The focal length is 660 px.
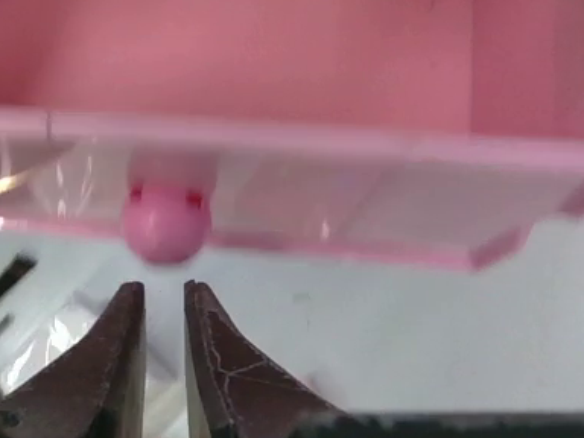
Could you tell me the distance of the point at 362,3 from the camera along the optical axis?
7.34 inches

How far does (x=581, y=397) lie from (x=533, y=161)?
0.850 ft

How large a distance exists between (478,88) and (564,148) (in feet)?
0.24

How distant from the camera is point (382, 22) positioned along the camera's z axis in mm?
185

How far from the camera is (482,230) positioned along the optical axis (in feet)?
0.46

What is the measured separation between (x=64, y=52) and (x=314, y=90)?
7.1 centimetres

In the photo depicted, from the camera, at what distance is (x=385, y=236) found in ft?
0.49

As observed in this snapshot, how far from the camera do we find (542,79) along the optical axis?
0.14 m

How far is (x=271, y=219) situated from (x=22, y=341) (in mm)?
231

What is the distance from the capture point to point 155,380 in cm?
31.8

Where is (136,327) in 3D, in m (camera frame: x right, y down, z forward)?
(-0.027, 0.019, 0.112)

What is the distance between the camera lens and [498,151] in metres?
0.10

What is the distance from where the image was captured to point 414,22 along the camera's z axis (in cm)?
18.5

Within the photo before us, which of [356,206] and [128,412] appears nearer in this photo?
[128,412]

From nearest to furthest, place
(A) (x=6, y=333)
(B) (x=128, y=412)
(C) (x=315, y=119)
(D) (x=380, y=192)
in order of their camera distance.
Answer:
(B) (x=128, y=412) < (D) (x=380, y=192) < (C) (x=315, y=119) < (A) (x=6, y=333)

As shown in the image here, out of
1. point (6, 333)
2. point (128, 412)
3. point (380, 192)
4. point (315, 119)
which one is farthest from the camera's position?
point (6, 333)

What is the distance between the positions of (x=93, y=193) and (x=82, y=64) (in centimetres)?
6.2

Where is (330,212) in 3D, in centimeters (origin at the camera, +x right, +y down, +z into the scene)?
(0.7, -0.1, 13.5)

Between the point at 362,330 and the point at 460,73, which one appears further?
the point at 362,330

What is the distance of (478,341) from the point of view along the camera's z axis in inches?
13.07

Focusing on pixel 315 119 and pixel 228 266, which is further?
pixel 228 266

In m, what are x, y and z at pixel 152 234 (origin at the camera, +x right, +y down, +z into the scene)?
(-0.027, 0.003, 0.126)

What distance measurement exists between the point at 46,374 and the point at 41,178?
0.167ft
